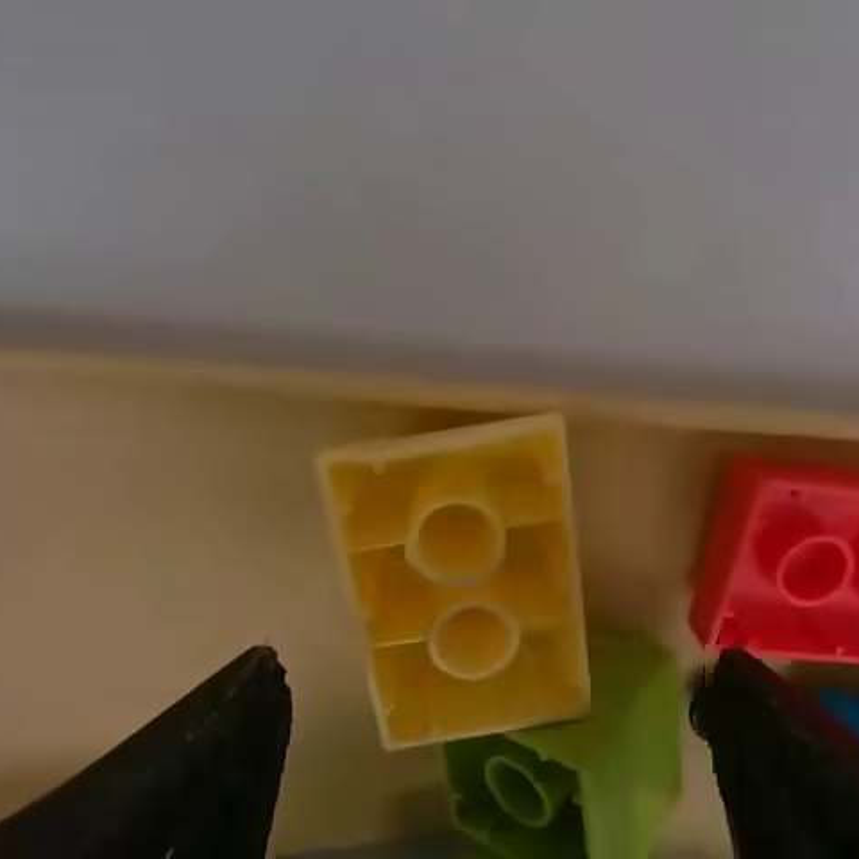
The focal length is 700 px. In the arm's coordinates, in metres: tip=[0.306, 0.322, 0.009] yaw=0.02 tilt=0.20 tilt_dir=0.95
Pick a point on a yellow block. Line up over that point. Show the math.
Yellow block: at (467, 582)
Going straight down, the gripper lands at: (489, 660)
Offset right in the image ≈ -0.003 m
Offset up in the image ≈ 0.013 m
Image right, in the arm's axes = (cos(yaw), sin(yaw)) = (cos(0.02), sin(0.02)) = (1.000, 0.020)
Image up, in the arm's axes = (-sin(yaw), cos(yaw)) = (-0.020, 1.000)
Move = offset right · image right + offset up · image up = -0.003 · (1.000, 0.020) + 0.013 · (-0.020, 1.000) = (-0.003, 0.013) m
Goal = tip + move = (0.306, 0.322) + (-0.003, 0.013) = (0.303, 0.335) m
Length of the move = √((-0.003)² + 0.013²) = 0.013 m
Already lined up (within 0.02 m)? 0.013 < 0.02, so yes
